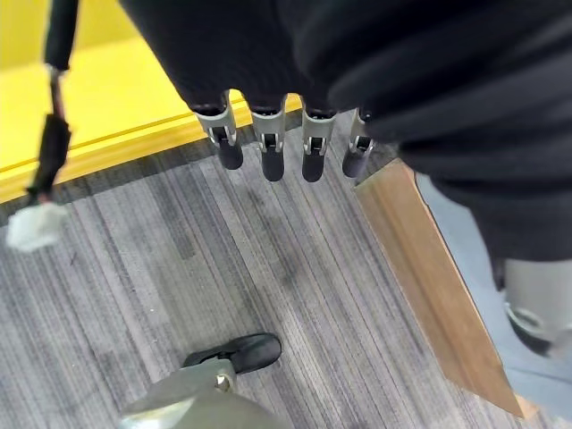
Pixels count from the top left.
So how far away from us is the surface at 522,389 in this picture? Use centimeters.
The surface at 522,389 sits about 45.9 cm away.
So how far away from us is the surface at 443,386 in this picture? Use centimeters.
The surface at 443,386 sits about 65.2 cm away.
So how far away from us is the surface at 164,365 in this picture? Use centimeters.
The surface at 164,365 sits about 55.5 cm away.
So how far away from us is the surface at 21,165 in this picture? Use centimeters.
The surface at 21,165 sits about 36.4 cm away.
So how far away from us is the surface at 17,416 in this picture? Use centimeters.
The surface at 17,416 sits about 49.9 cm away.
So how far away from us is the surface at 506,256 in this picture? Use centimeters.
The surface at 506,256 sits about 7.4 cm away.
